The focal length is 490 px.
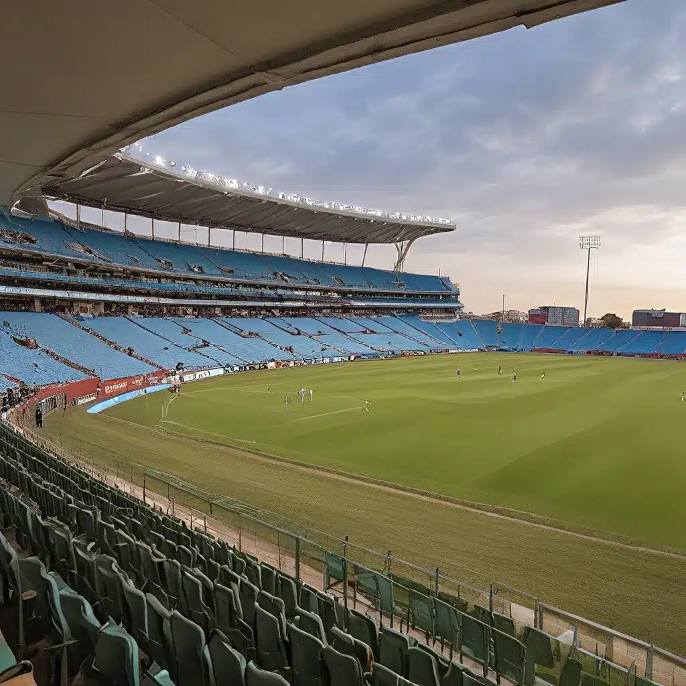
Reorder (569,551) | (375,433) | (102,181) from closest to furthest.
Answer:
(569,551) → (375,433) → (102,181)

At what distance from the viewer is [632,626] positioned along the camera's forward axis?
28.2 feet

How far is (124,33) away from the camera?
185 inches

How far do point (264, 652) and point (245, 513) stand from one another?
6869 mm

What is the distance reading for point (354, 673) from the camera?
160 inches

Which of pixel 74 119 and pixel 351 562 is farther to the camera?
pixel 351 562

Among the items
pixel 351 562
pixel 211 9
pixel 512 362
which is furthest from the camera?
pixel 512 362

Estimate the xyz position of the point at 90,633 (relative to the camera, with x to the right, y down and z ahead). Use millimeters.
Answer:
(-2115, 2435, 4145)

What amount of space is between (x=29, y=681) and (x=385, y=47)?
218 inches

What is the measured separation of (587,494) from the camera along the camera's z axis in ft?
50.0

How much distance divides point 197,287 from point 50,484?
55.8 metres

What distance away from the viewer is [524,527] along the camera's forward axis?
12.8m

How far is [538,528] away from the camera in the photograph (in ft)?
41.9

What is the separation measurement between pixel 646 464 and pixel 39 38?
68.8 ft

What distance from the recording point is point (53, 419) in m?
25.2

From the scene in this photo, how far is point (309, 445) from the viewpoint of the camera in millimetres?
21281

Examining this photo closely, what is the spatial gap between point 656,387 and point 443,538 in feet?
119

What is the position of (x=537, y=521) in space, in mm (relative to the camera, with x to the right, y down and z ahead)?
(5199, 4769, 13203)

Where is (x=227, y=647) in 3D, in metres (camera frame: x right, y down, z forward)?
(-0.90, 2.38, 3.87)

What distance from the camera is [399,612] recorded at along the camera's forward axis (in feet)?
26.1

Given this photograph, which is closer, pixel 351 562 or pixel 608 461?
pixel 351 562

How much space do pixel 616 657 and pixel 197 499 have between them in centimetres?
1028

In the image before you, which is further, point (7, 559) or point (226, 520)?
point (226, 520)
